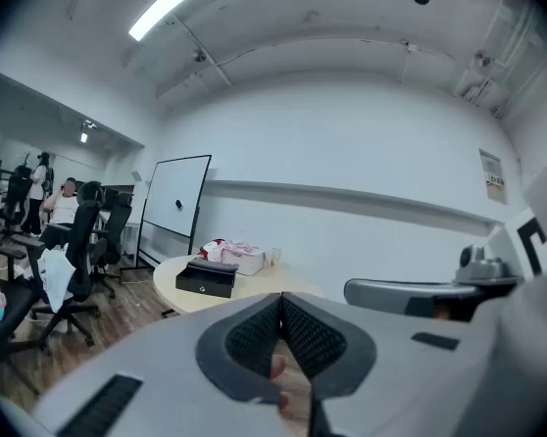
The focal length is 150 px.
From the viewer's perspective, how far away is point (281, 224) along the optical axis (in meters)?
1.340

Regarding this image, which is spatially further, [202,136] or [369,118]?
[202,136]

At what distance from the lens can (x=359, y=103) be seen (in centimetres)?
110.3

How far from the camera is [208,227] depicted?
1.632 m

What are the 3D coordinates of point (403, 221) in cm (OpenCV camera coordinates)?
(105.9, 3.0, 97.2)

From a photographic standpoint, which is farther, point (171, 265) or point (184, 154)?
point (184, 154)

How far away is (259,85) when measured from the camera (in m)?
1.570

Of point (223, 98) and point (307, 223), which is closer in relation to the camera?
point (307, 223)

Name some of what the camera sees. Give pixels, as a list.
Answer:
- black box [207,278]

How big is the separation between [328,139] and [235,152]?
37.45 inches

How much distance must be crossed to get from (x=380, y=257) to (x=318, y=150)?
3.412 ft

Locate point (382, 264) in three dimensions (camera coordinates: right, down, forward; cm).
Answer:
(87.4, 36.9, 99.5)

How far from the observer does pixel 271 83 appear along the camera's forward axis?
1.509m

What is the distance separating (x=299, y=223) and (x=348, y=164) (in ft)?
2.147

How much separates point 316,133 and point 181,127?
85.71 inches

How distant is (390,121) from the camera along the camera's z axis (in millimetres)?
984

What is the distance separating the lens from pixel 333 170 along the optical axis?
1118mm

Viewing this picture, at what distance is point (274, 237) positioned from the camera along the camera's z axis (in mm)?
1346
